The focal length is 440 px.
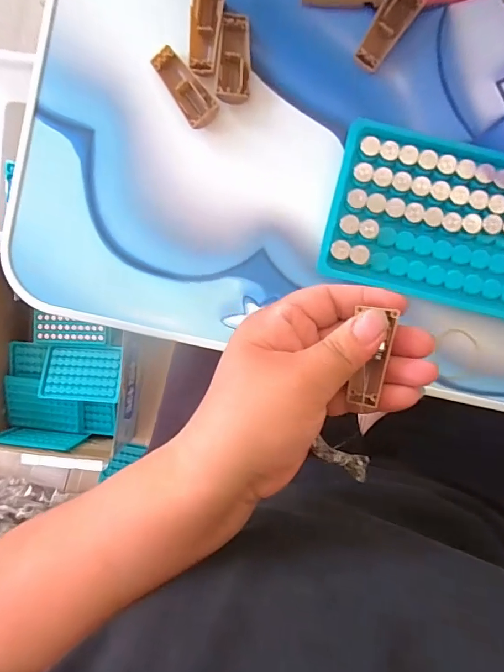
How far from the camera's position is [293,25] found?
269mm

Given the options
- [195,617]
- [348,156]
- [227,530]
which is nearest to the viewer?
[195,617]

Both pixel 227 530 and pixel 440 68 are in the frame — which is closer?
pixel 227 530

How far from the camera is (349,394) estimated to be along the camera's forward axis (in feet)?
0.736

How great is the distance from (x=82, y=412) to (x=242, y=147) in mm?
602

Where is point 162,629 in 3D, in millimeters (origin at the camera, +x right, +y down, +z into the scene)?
(-37, 122, 183)

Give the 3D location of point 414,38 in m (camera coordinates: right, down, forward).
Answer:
(0.099, -0.182, 0.268)

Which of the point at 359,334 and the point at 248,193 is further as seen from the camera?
the point at 248,193

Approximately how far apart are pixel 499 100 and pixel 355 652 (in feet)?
1.012

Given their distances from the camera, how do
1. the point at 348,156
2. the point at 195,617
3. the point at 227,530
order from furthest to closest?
1. the point at 348,156
2. the point at 227,530
3. the point at 195,617

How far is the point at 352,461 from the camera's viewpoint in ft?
0.844

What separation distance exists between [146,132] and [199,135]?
3.2cm

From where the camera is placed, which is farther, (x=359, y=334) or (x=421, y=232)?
(x=421, y=232)

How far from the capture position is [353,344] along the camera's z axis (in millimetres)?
207

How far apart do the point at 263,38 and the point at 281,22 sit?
0.014m

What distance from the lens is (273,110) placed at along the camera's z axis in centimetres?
27.4

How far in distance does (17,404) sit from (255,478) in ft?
2.220

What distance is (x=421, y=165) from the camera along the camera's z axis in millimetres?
258

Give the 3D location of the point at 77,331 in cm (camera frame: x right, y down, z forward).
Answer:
(-29.4, -0.7, 73.8)

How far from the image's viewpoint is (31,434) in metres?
0.728

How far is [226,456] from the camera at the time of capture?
0.623 feet

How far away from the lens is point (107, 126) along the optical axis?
27.4 centimetres

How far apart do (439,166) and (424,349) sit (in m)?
0.117
